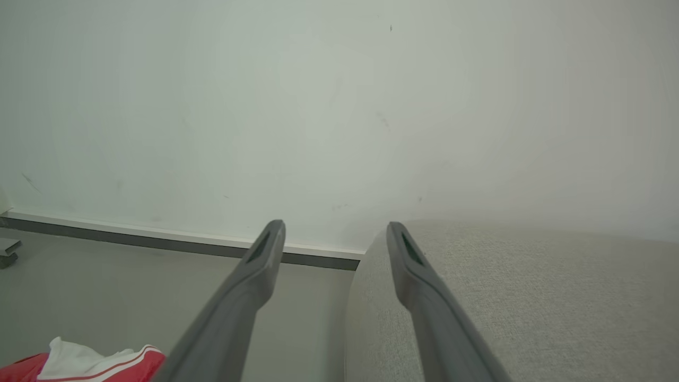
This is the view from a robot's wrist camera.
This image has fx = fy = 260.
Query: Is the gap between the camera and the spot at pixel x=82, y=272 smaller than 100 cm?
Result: yes
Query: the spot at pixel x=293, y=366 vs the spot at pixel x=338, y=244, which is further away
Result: the spot at pixel x=338, y=244
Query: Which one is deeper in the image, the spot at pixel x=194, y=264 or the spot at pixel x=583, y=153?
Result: the spot at pixel x=194, y=264
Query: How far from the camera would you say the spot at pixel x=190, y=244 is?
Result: 73.0 cm
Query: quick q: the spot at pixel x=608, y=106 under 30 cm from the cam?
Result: no
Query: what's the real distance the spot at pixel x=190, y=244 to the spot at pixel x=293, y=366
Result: 45.0 cm
